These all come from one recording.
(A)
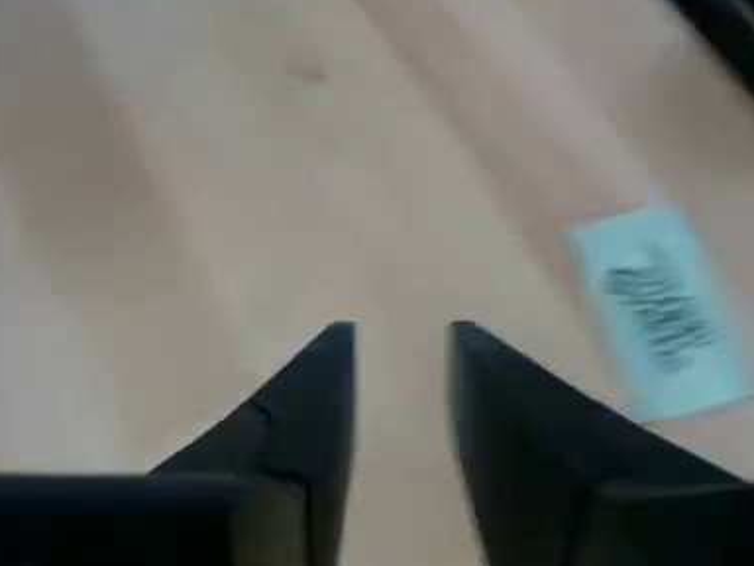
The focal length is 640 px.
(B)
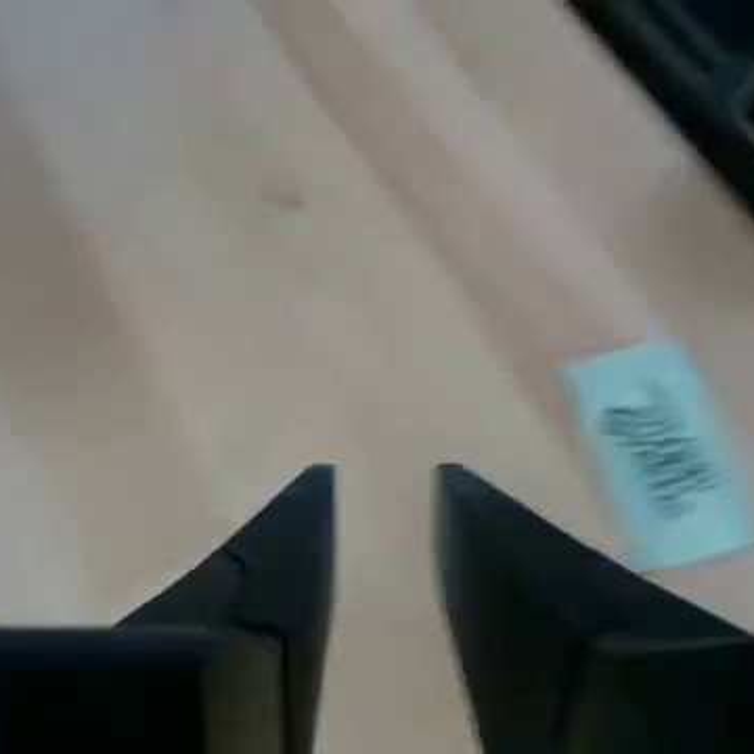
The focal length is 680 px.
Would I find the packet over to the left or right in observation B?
Right.

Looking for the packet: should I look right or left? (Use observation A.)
Right.

